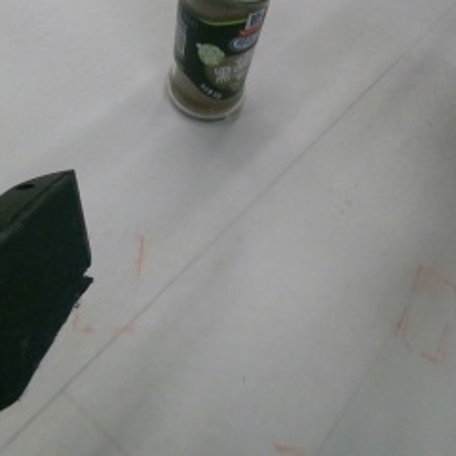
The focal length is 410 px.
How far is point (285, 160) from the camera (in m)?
0.222
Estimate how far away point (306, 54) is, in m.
0.259
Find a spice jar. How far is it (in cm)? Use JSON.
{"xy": [219, 23], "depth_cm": 16.4}
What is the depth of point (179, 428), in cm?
15.8
